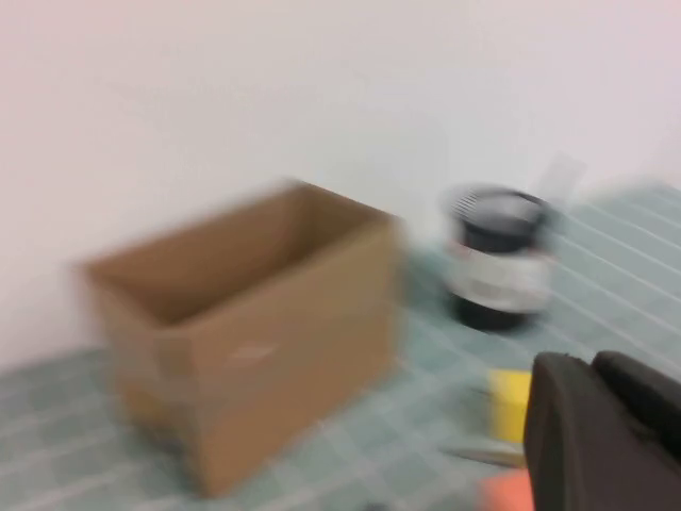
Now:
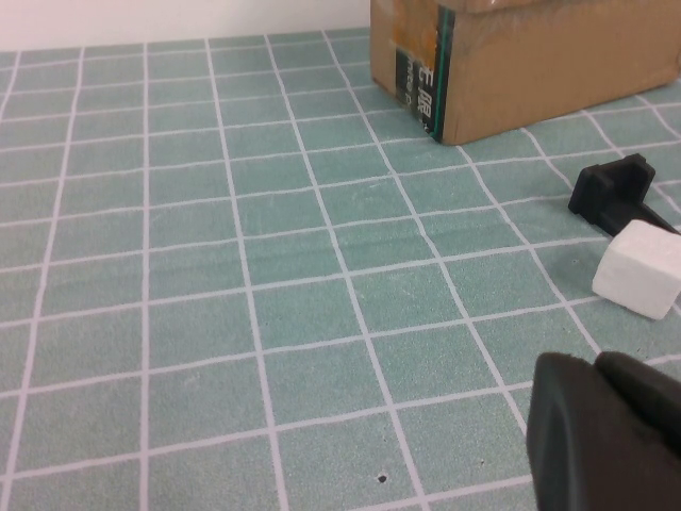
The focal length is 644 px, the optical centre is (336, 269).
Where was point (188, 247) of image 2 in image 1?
out of view
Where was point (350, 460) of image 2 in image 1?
out of view
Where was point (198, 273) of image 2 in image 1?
out of view
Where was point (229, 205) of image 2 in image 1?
out of view
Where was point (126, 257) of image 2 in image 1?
out of view
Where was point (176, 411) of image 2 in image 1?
out of view
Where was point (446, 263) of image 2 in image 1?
out of view
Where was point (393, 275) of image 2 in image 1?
out of view
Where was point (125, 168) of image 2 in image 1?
out of view
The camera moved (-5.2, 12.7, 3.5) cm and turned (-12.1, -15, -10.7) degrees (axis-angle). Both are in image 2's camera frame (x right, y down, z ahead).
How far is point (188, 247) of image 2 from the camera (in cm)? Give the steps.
In image 1: out of view, so can't triangulate
Depth by eye ≈ 33.4 cm
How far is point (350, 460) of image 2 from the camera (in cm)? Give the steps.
In image 1: out of view, so can't triangulate
Depth by eye ≈ 24.3 cm
